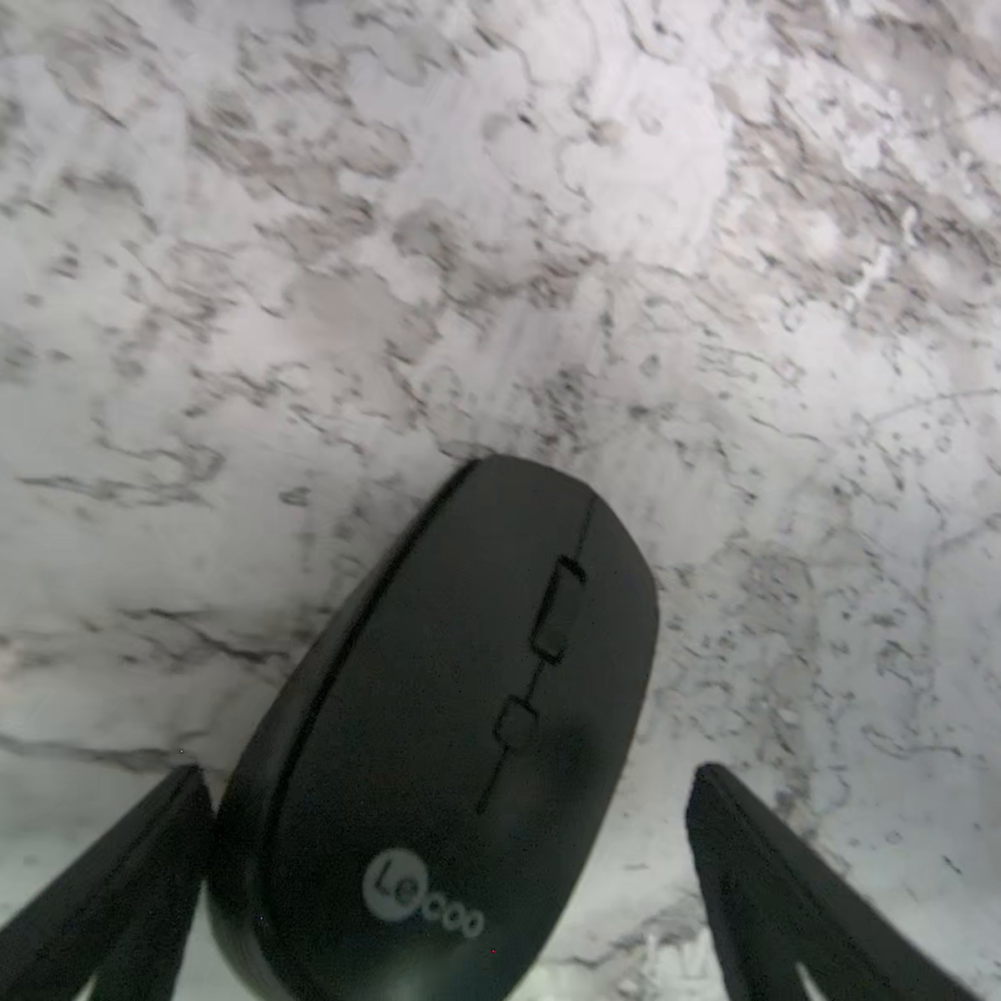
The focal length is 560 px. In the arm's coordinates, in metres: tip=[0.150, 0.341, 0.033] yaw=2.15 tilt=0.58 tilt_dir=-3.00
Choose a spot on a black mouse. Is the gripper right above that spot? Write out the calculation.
Black mouse: pixel (430, 766)
Where the gripper would land: (463, 809)
Offset right in the image ~ -0.007 m
Offset up in the image ~ 0.011 m
Image right, in the arm's axes = (cos(yaw), sin(yaw)) = (cos(2.15), sin(2.15)) = (-0.547, 0.837)
Image up, in the arm's axes = (-sin(yaw), cos(yaw)) = (-0.837, -0.547)
Move = offset right * image right + offset up * image up = -0.007 * (-0.547, 0.837) + 0.011 * (-0.837, -0.547) = (-0.005, -0.012) m
Goal = tip + move = (0.150, 0.341) + (-0.005, -0.012) = (0.145, 0.329) m
Distance to move = sqrt((-0.005)**2 + (-0.012)**2) = 0.013 m
Lined up (within 0.02 m)? 0.013 < 0.02, so yes
